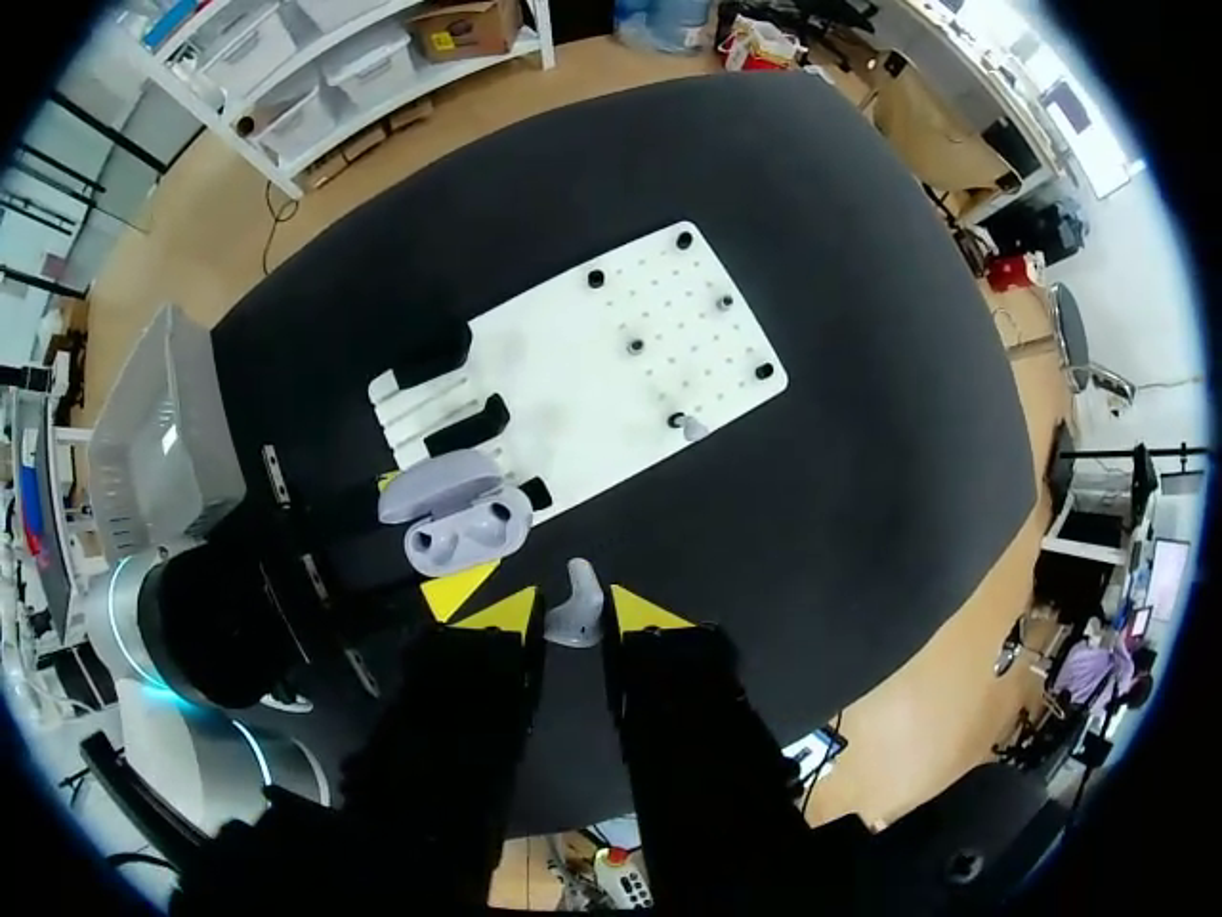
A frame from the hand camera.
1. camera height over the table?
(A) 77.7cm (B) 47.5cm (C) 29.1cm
(C) 29.1cm
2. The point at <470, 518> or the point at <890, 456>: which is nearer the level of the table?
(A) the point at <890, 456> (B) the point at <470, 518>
(A) the point at <890, 456>
